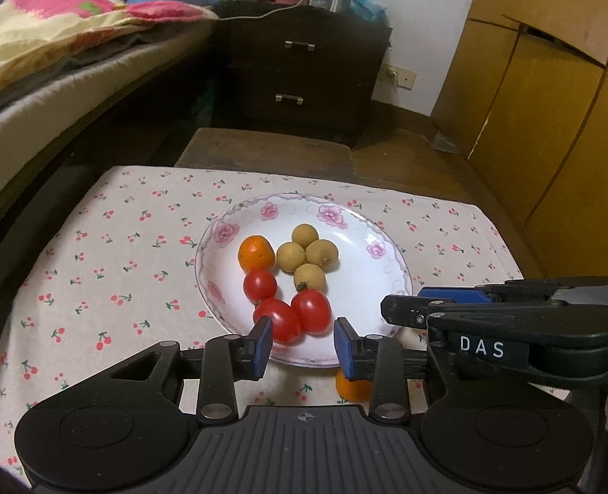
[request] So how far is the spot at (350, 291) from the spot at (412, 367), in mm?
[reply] 177 millimetres.
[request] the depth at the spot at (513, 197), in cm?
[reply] 78.6 centimetres.
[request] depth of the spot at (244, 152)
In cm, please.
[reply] 44.1 centimetres.
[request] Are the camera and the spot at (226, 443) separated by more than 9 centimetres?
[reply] No.
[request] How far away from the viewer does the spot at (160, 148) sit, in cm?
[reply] 57.6 centimetres.
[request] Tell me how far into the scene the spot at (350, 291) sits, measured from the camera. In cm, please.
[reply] 26.9 centimetres.
